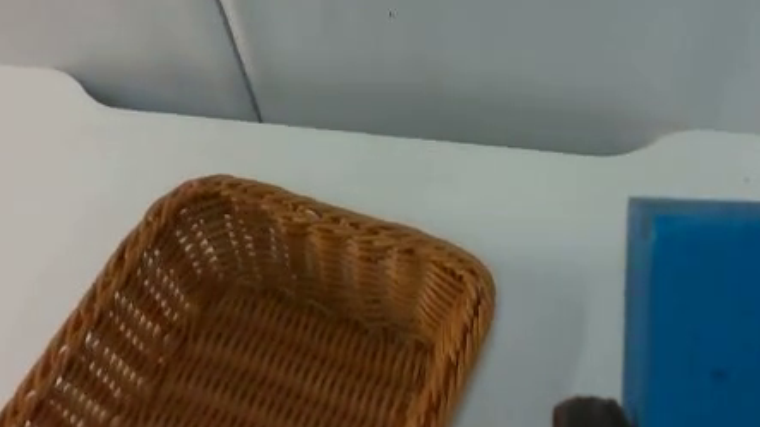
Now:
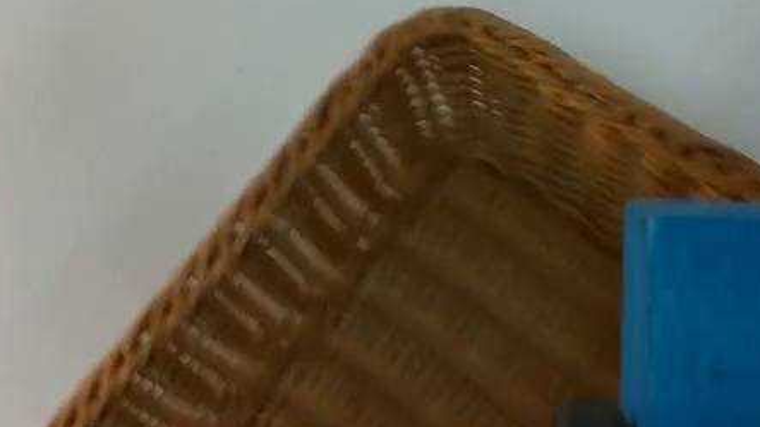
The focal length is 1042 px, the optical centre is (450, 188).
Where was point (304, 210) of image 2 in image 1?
[112, 333]
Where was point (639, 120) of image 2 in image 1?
[341, 220]
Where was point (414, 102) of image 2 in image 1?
[187, 248]
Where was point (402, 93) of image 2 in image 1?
[177, 242]
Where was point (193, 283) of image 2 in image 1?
[31, 392]
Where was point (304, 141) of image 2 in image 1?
[106, 282]
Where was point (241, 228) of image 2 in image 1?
[65, 348]
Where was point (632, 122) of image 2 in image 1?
[337, 221]
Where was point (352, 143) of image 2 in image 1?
[144, 281]
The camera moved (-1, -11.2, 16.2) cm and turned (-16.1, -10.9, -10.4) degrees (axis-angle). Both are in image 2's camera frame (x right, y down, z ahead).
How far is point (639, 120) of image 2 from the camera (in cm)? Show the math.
Match in image 1: (341, 220)
Lens distortion: small
With the camera's turn undone = (341, 220) rotated by (16.1, 10.9, 10.4) degrees = (563, -80)
Parallax in y = -80 - 120 = -200 px
Pixels from centre = -80 - 188 = -268 px
Depth = (focal length * move down - pixels from centre * move ahead) / parallax = (1042 * (-11.2) - (-268) * 16.2) / (-200) = (-11670.4 - (-4341.6)) / (-200) = -7328.8 / (-200) = 36.6 cm
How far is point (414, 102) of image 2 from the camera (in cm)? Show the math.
Match in image 1: (187, 248)
Lens distortion: small
With the camera's turn undone = (187, 248) rotated by (16.1, 10.9, 10.4) degrees = (407, -77)
Parallax in y = -77 - 102 = -179 px
Pixels from centre = -77 - 188 = -265 px
Depth = (focal length * move down - pixels from centre * move ahead) / parallax = (1042 * (-11.2) - (-265) * 16.2) / (-179) = (-11670.4 - (-4293)) / (-179) = -7377.4 / (-179) = 41.2 cm
